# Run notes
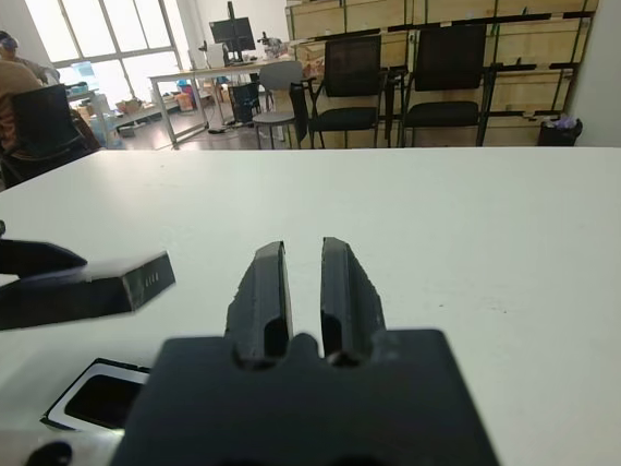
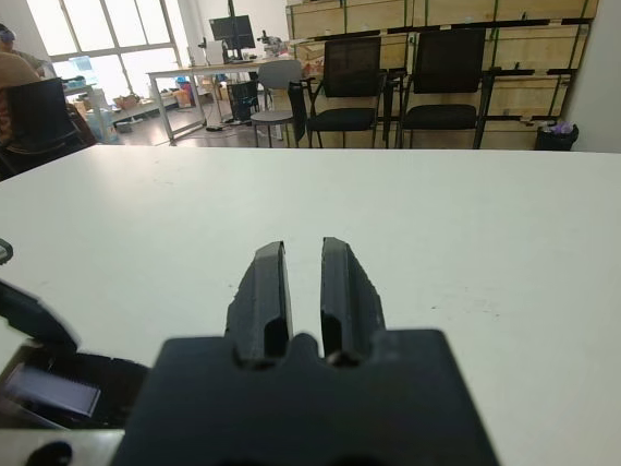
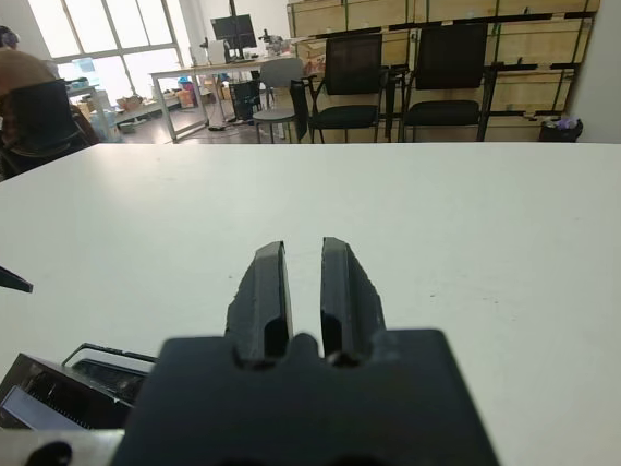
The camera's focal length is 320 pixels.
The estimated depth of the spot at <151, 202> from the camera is 0.50m.
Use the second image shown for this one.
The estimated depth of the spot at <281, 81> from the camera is 2.60m.
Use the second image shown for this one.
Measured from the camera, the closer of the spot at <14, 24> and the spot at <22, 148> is the spot at <22, 148>.
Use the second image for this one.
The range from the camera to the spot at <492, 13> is 2.25m.
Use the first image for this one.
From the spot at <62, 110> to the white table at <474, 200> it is 2.18m.
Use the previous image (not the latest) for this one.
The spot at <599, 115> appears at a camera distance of 2.00m.
